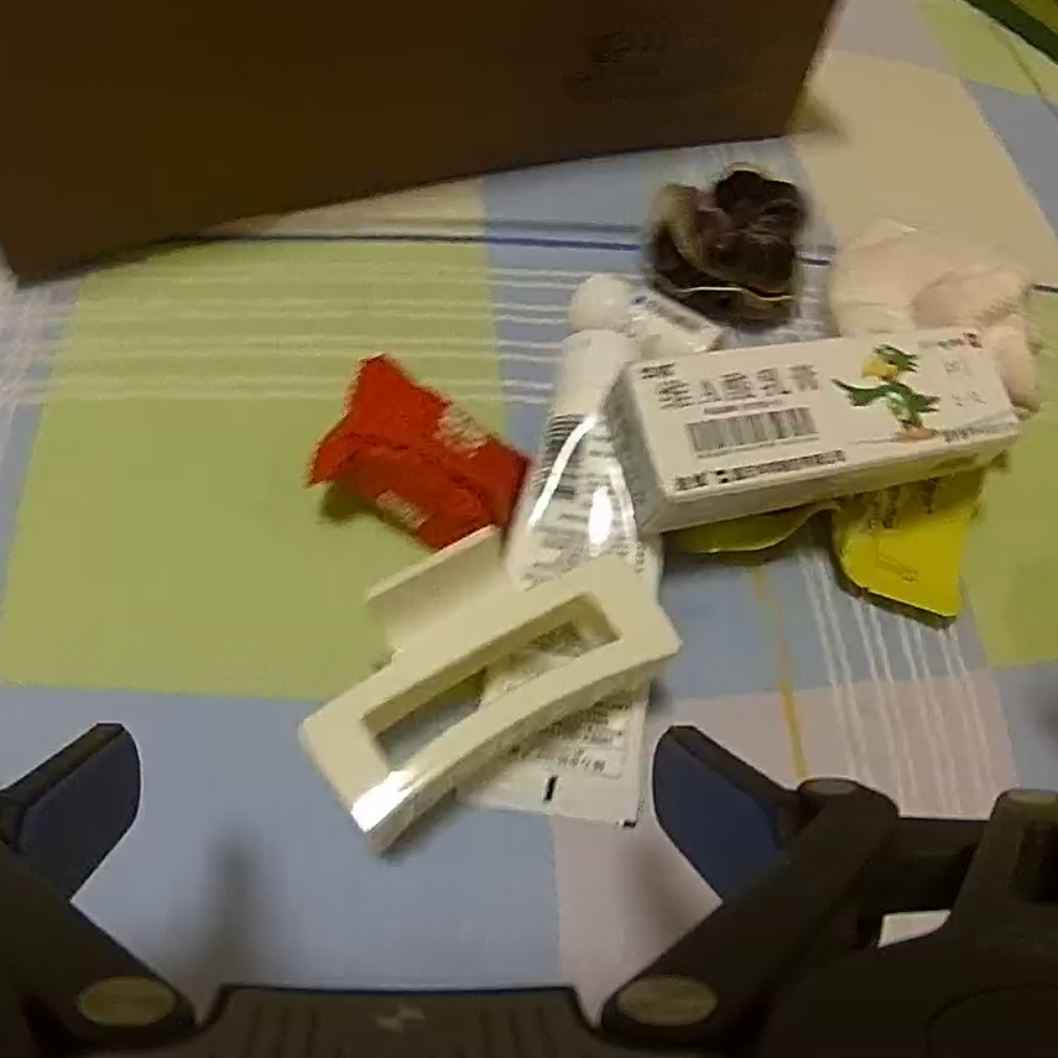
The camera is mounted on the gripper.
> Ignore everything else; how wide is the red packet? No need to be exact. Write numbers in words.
thirty-six millimetres
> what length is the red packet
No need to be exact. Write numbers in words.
fifty-two millimetres
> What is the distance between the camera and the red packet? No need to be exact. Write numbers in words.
two hundred forty millimetres
